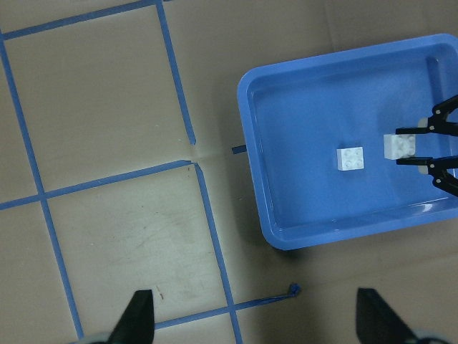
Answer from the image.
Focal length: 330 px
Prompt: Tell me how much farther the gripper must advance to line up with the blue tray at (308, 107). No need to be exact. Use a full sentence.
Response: To be level with the blue tray, the gripper must still advance 354 mm.

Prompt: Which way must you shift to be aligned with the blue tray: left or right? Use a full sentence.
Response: To line up with the blue tray, the gripper must shift right.

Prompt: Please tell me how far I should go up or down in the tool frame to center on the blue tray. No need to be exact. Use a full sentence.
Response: To bring the jaws onto the blue tray vertically in the wrist view, the gripper should travel 117 mm up.

